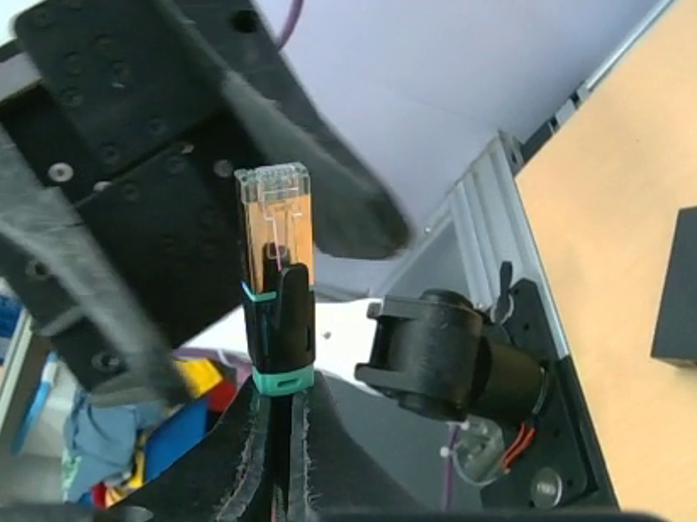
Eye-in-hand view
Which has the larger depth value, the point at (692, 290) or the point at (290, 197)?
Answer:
The point at (692, 290).
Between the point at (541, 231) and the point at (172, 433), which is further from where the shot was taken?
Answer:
The point at (172, 433).
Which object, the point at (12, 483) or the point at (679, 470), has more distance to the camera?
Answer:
The point at (12, 483).
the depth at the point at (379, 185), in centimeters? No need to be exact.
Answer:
13cm.
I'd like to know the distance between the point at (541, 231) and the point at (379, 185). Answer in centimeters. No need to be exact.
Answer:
50cm.
